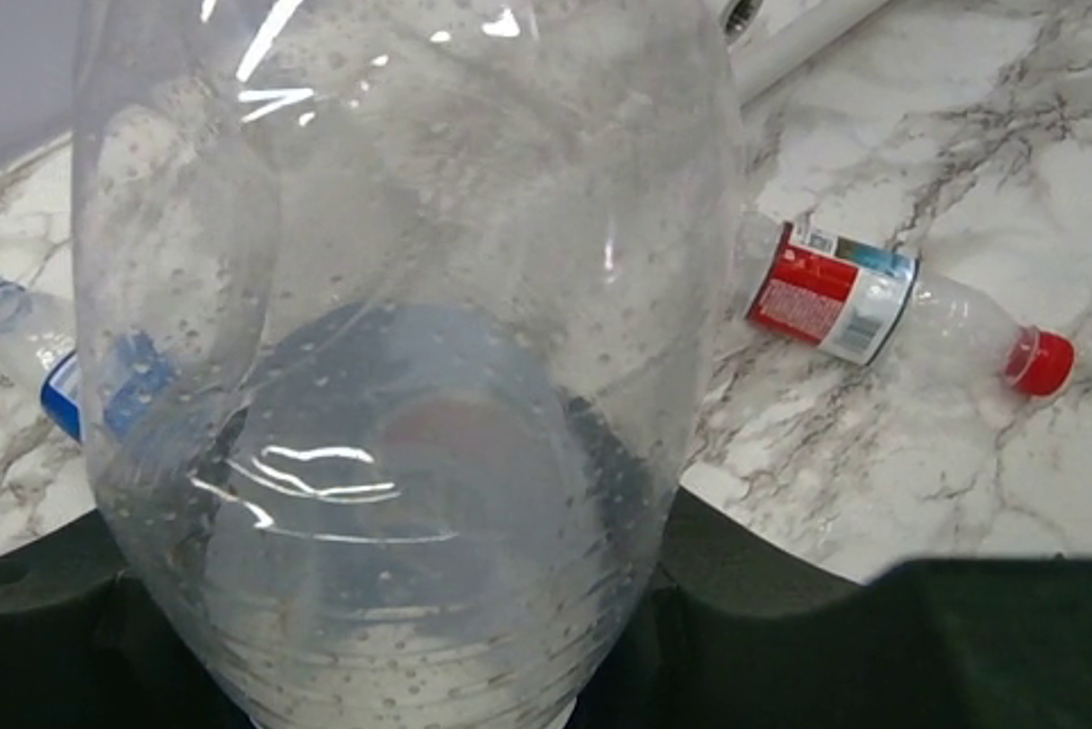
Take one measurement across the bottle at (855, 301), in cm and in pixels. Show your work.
Real span ≈ 16.8 cm
Edges: (735, 263), (1071, 369)
Span in the image = √((1071 − 735)² + (369 − 263)²) = 352 px
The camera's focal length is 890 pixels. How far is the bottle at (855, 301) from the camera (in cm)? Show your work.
Depth = focal length × real span ÷ span in the image = 890 × 16.8 ÷ 352 = 42.5 cm
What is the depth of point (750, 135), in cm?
55.4
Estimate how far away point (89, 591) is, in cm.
7.0
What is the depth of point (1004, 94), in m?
0.546
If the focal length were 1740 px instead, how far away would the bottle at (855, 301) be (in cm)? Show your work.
Depth = focal length × real span ÷ span in the image = 1740 × 16.8 ÷ 352 = 83.0 cm
